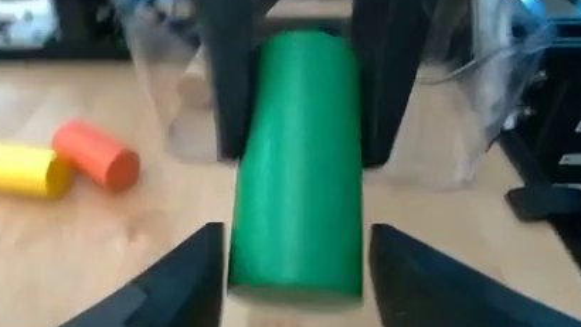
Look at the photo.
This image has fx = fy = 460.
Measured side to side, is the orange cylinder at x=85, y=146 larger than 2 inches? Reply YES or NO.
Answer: NO
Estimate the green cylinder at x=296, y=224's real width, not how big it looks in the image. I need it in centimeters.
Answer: About 2.6 centimeters
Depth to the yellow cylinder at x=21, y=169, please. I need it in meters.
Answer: About 0.293 meters
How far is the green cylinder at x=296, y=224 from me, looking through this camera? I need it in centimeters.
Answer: About 8.8 centimeters
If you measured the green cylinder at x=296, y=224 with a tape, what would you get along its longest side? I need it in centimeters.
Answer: About 6.2 centimeters
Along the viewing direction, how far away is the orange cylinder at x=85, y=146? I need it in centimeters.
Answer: About 30.6 centimeters
